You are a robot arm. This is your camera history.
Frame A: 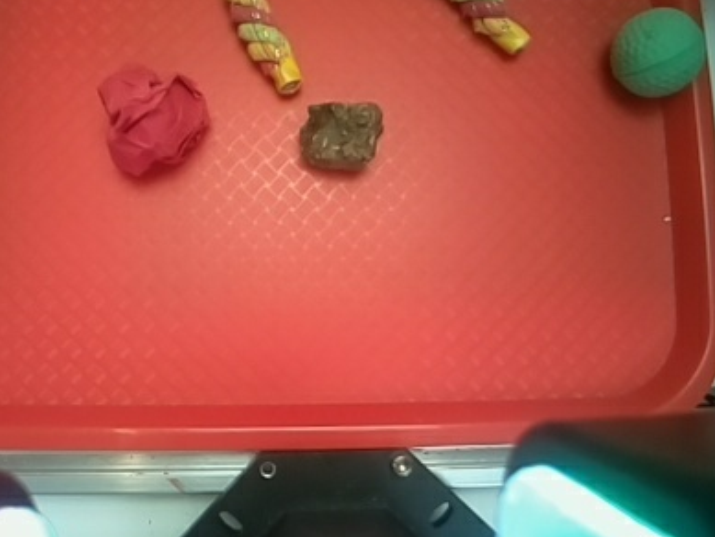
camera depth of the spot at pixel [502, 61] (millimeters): 310
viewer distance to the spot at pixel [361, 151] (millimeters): 272
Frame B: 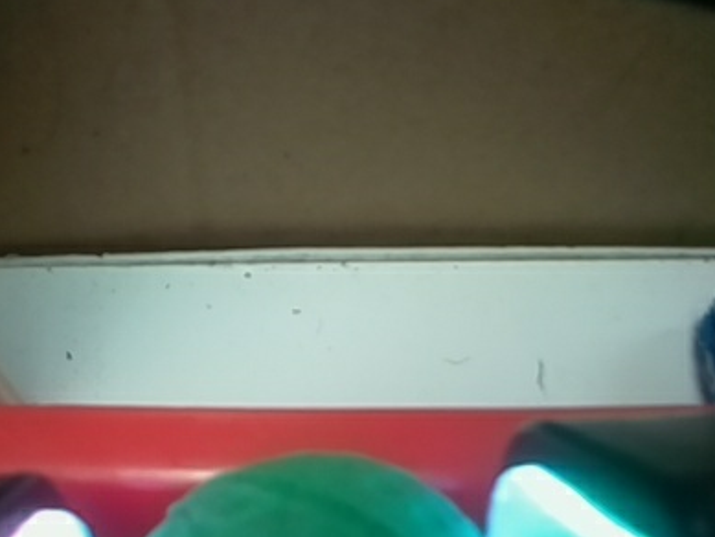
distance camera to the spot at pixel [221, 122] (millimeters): 95
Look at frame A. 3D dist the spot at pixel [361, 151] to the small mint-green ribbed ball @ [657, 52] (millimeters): 142
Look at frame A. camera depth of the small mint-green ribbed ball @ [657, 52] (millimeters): 284
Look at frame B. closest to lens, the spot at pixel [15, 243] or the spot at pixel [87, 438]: spot at pixel [87, 438]
